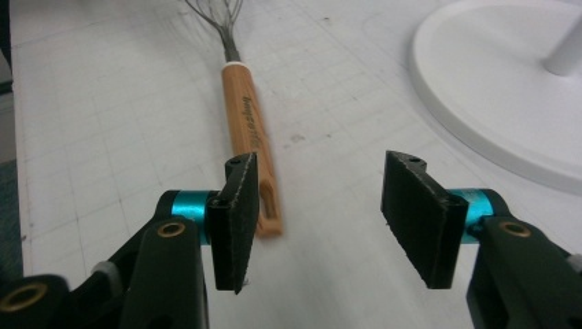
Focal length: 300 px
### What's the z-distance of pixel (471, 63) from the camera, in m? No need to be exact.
0.22 m

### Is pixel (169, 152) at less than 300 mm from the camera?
yes

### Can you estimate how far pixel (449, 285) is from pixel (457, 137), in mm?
143 mm

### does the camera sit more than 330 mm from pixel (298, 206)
no

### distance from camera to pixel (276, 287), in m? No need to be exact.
0.14 m

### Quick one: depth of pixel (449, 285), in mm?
77 mm

